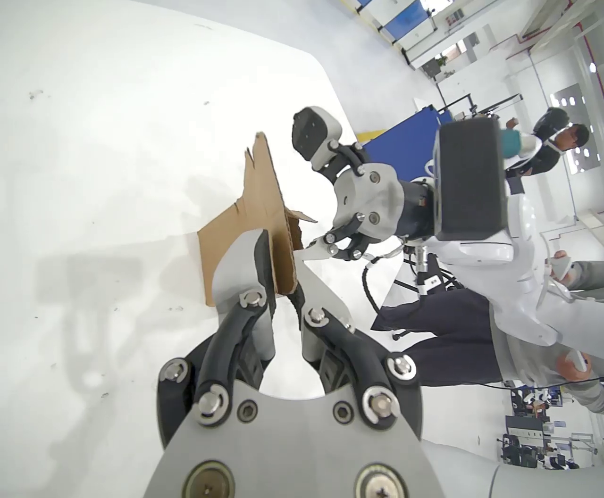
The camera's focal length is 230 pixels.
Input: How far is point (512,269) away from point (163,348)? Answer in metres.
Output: 0.382 m
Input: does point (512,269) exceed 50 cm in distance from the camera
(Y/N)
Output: N
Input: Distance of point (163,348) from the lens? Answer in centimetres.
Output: 19.6 cm
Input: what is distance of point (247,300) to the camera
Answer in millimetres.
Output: 89 mm
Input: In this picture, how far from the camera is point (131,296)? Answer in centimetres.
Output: 18.9 cm
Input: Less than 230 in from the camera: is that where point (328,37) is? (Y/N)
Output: Y
